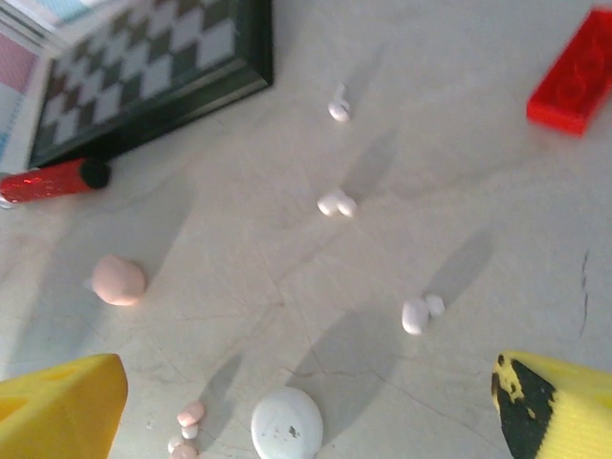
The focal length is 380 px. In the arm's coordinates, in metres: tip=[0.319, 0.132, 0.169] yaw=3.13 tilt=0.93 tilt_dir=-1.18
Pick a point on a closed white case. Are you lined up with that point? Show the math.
Closed white case: pixel (285, 426)
Where the gripper would land if it went straight down: (430, 375)
Offset right in the picture ≈ -0.088 m
Offset up in the picture ≈ -0.029 m
Picture right, in the arm's axes = (cos(yaw), sin(yaw)) = (cos(3.13), sin(3.13)) = (-1.000, 0.012)
Picture up, in the arm's axes = (-sin(yaw), cos(yaw)) = (-0.012, -1.000)
Move = offset right × picture right + offset up × picture up = -0.088 × (-1.000, 0.012) + (-0.029) × (-0.012, -1.000) = (0.088, 0.028) m
Target = tip + move = (0.319, 0.132) + (0.088, 0.028) = (0.407, 0.160) m
Distance to move = √(0.088² + 0.028²) = 0.092 m
Lined up (within 0.02 m)? 0.092 ≥ 0.02, so no
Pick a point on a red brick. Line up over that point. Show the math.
Red brick: pixel (571, 80)
Where the gripper would land if it went straight down: (430, 375)
Offset right in the picture ≈ 0.100 m
Offset up in the picture ≈ 0.148 m
Picture right, in the arm's axes = (cos(yaw), sin(yaw)) = (cos(3.13), sin(3.13)) = (-1.000, 0.012)
Picture up, in the arm's axes = (-sin(yaw), cos(yaw)) = (-0.012, -1.000)
Move = offset right × picture right + offset up × picture up = 0.100 × (-1.000, 0.012) + 0.148 × (-0.012, -1.000) = (-0.102, -0.147) m
Target = tip + move = (0.319, 0.132) + (-0.102, -0.147) = (0.217, -0.015) m
Distance to move = √((-0.102)² + (-0.147)²) = 0.179 m
Already lined up (within 0.02 m)? 0.179 ≥ 0.02, so no
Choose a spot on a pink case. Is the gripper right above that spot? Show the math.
Pink case: pixel (120, 279)
Where the gripper would land if it went straight down: (430, 375)
Offset right in the picture ≈ -0.264 m
Offset up in the picture ≈ 0.085 m
Picture right, in the arm's axes = (cos(yaw), sin(yaw)) = (cos(3.13), sin(3.13)) = (-1.000, 0.012)
Picture up, in the arm's axes = (-sin(yaw), cos(yaw)) = (-0.012, -1.000)
Move = offset right × picture right + offset up × picture up = -0.264 × (-1.000, 0.012) + 0.085 × (-0.012, -1.000) = (0.263, -0.088) m
Target = tip + move = (0.319, 0.132) + (0.263, -0.088) = (0.582, 0.044) m
Distance to move = √(0.263² + (-0.088)²) = 0.277 m
Lined up (within 0.02 m)? 0.277 ≥ 0.02, so no
